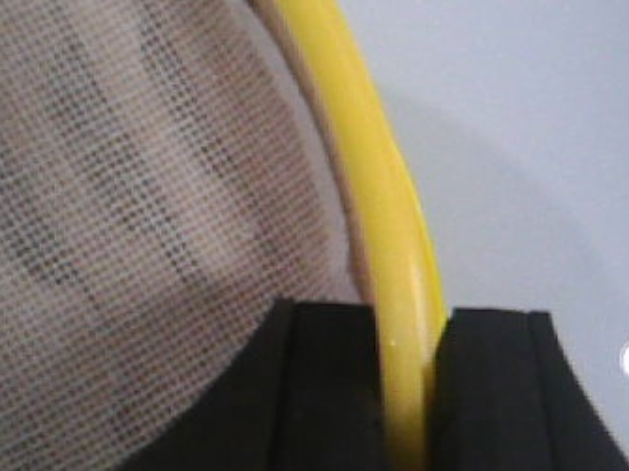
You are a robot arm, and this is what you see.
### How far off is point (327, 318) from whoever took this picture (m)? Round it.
0.11 m.

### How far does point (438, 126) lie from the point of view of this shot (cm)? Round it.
24 cm.

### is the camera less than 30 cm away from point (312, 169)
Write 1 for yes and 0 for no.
1

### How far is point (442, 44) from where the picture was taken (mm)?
236 mm.

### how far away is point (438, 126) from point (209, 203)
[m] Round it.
0.10 m.

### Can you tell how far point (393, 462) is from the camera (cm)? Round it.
10 cm.

